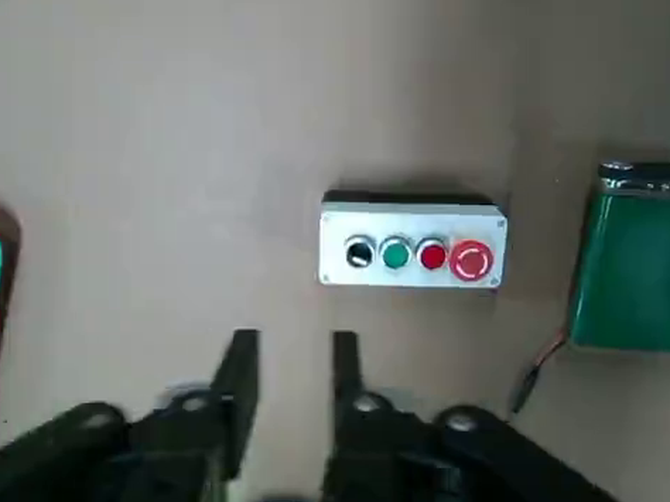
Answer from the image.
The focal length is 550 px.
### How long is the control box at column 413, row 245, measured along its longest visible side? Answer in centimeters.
17.2

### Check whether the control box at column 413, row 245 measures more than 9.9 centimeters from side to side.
no

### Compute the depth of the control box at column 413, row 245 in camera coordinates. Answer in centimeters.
50.0

